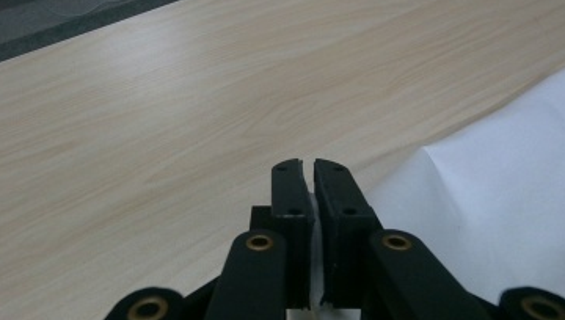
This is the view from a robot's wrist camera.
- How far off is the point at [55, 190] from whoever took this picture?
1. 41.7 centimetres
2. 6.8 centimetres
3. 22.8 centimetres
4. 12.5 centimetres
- 3
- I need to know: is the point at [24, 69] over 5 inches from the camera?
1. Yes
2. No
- 1
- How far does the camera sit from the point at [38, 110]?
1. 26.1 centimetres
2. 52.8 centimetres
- 1
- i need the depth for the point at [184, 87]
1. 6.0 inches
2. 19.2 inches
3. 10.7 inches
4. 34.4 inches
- 3
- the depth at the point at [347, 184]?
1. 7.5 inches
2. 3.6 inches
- 2
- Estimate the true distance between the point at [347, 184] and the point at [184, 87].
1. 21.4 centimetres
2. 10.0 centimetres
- 1
